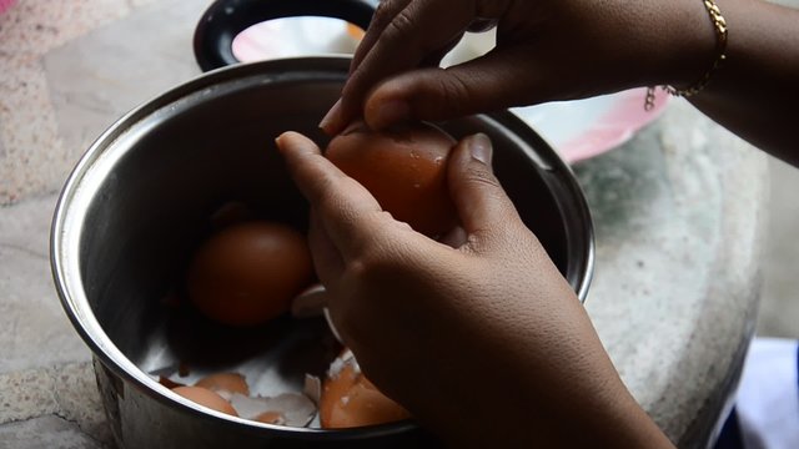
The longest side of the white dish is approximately 0.20 meters.
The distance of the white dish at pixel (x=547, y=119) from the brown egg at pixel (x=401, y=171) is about 0.19 meters.
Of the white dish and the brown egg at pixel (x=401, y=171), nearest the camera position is the brown egg.
